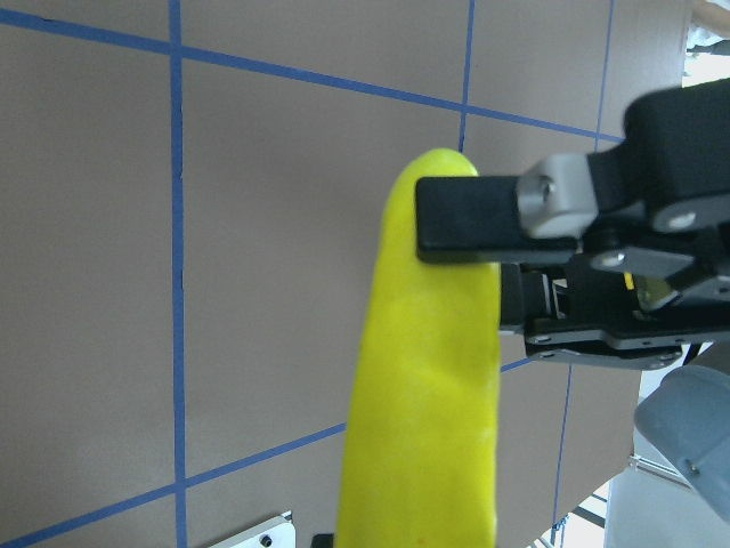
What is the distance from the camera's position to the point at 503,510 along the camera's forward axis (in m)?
0.963

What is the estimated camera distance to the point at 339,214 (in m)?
0.591

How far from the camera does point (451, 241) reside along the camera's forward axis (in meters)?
0.135

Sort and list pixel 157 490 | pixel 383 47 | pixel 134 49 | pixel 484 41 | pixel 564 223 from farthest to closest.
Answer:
pixel 484 41, pixel 383 47, pixel 157 490, pixel 134 49, pixel 564 223

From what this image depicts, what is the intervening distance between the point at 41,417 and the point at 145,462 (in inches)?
4.08

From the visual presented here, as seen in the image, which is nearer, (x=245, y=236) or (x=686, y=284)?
(x=686, y=284)

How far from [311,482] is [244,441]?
122 mm

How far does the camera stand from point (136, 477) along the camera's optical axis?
47.9 cm

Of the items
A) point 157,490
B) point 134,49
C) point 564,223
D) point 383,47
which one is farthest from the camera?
point 383,47

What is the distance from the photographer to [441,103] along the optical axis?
675 mm

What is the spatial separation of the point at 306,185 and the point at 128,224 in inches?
7.28

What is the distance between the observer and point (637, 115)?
0.114 meters

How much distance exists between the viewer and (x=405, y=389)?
14.3cm

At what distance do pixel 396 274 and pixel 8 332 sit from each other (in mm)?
369

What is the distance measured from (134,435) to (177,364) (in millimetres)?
71

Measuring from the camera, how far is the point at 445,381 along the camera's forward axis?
0.144 m

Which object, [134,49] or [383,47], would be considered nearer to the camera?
[134,49]

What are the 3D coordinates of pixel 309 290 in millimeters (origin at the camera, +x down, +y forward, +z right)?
(16, 579, -61)

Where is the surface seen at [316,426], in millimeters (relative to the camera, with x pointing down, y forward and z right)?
(175, 618, -57)

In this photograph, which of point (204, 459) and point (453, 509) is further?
point (204, 459)

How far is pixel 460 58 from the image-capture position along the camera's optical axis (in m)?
0.685

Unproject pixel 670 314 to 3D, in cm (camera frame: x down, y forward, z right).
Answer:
(1.3, 17.6, 10.1)

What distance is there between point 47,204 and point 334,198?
0.278 meters
